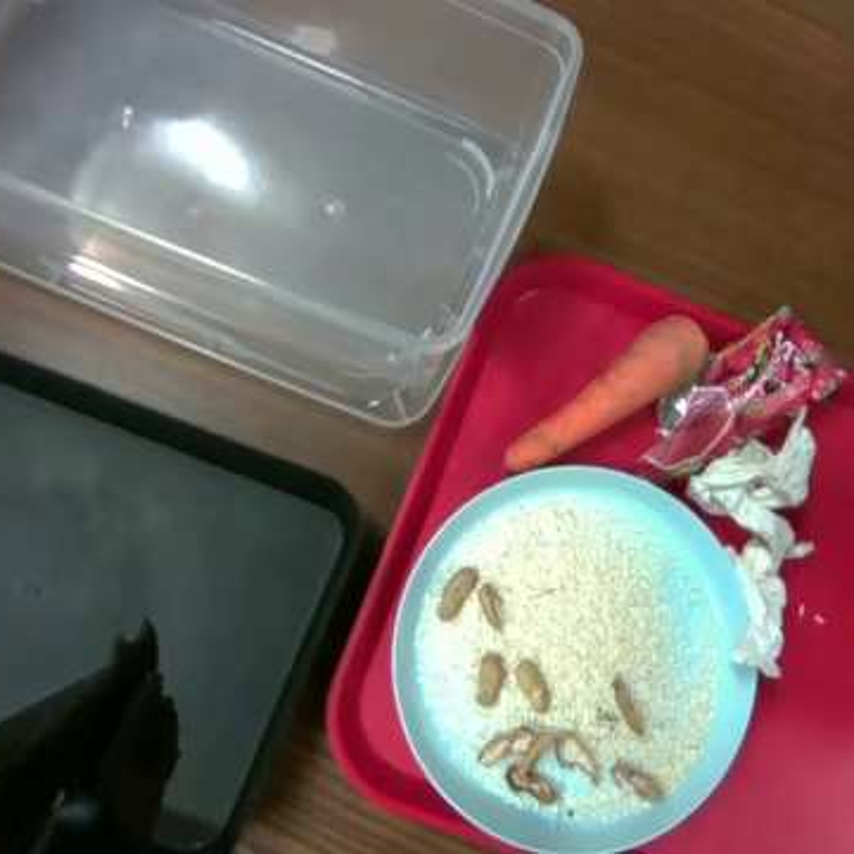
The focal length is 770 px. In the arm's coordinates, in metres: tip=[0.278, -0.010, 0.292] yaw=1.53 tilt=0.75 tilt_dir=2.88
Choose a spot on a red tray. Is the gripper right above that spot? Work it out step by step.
Red tray: at (814, 793)
Going straight down, the gripper lands at: (414, 657)
Offset right in the picture: about 0.213 m
Offset up in the picture: about -0.069 m
Picture right, in the arm's axes = (cos(yaw), sin(yaw)) = (cos(1.53), sin(1.53)) = (0.041, 0.999)
Picture up, in the arm's axes = (-sin(yaw), cos(yaw)) = (-0.999, 0.041)
Move = offset right * picture right + offset up * picture up = 0.213 * (0.041, 0.999) + (-0.069) * (-0.999, 0.041) = (0.078, 0.210) m
Goal = tip + move = (0.278, -0.010) + (0.078, 0.210) = (0.356, 0.200) m
Distance to move = sqrt(0.078^2 + 0.210^2) = 0.224 m
Lined up (within 0.02 m)? 0.224 >= 0.02, so no
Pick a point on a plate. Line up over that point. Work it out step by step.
Plate: at (546, 485)
Going straight down, the gripper lands at: (414, 657)
Offset right in the picture: about 0.063 m
Offset up in the picture: about 0.086 m
Picture right, in the arm's axes = (cos(yaw), sin(yaw)) = (cos(1.53), sin(1.53)) = (0.041, 0.999)
Picture up, in the arm's axes = (-sin(yaw), cos(yaw)) = (-0.999, 0.041)
Move = offset right * picture right + offset up * picture up = 0.063 * (0.041, 0.999) + 0.086 * (-0.999, 0.041) = (-0.083, 0.066) m
Goal = tip + move = (0.278, -0.010) + (-0.083, 0.066) = (0.195, 0.056) m
Distance to move = sqrt((-0.083)^2 + 0.066^2) = 0.106 m
Lined up already (within 0.02 m)? 0.106 >= 0.02, so no
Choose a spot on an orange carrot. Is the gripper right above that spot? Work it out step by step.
Orange carrot: at (663, 359)
Going straight down, the gripper lands at: (414, 657)
Offset right in the picture: about 0.122 m
Offset up in the picture: about 0.154 m
Picture right, in the arm's axes = (cos(yaw), sin(yaw)) = (cos(1.53), sin(1.53)) = (0.041, 0.999)
Picture up, in the arm's axes = (-sin(yaw), cos(yaw)) = (-0.999, 0.041)
Move = offset right * picture right + offset up * picture up = 0.122 * (0.041, 0.999) + 0.154 * (-0.999, 0.041) = (-0.149, 0.128) m
Goal = tip + move = (0.278, -0.010) + (-0.149, 0.128) = (0.129, 0.118) m
Distance to move = sqrt((-0.149)^2 + 0.128^2) = 0.196 m
Lined up (within 0.02 m)? 0.196 >= 0.02, so no
